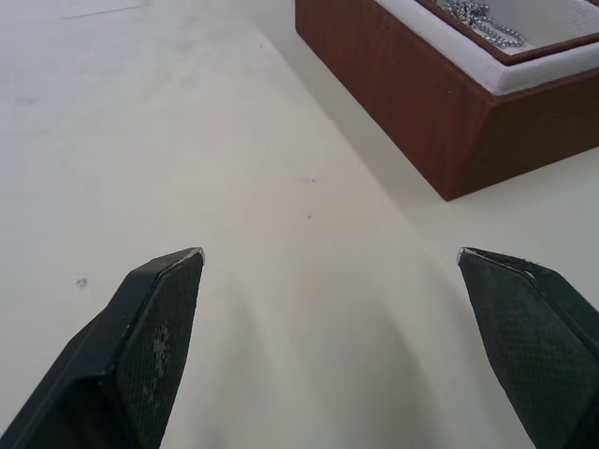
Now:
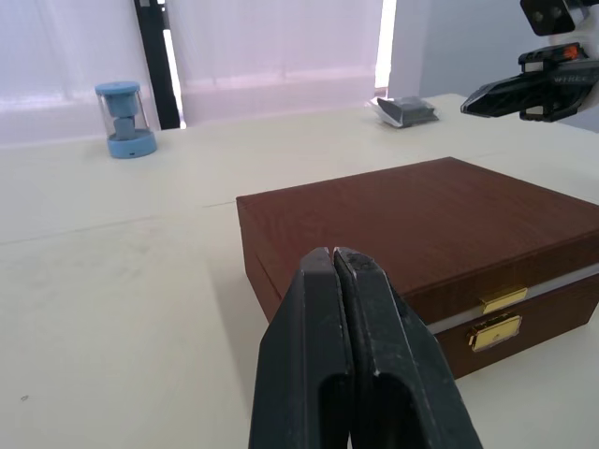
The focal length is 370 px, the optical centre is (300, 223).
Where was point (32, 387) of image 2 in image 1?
[90, 270]
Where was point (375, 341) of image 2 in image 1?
on the gripper
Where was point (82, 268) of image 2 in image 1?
[96, 88]
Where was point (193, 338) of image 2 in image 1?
[323, 179]
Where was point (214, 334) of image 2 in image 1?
[354, 172]
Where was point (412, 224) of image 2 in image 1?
out of view
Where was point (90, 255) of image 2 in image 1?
[100, 69]
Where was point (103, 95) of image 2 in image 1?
out of view
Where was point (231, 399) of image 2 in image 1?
[431, 269]
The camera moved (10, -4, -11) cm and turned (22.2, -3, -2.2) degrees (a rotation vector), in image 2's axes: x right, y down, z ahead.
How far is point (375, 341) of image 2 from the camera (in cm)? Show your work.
In image 1: it moves with the camera, so can't triangulate
Depth ≈ 6.1 cm
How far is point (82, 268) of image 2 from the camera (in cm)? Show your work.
In image 1: (96, 88)
Lens distortion: small
With the camera's turn undone = (96, 88) rotated by (-22.2, 3, 2.2) degrees = (135, 232)
Shift in x = 135 − 82 = 53 px
Pixels from centre = 135 − 300 = -165 px
Depth = (focal length × move right − pixels from centre × move ahead) / shift = (370 × 10 − (-165) × (-11)) / 53 = (3700 − 1815) / 53 = 1885 / 53 = 35.6 cm
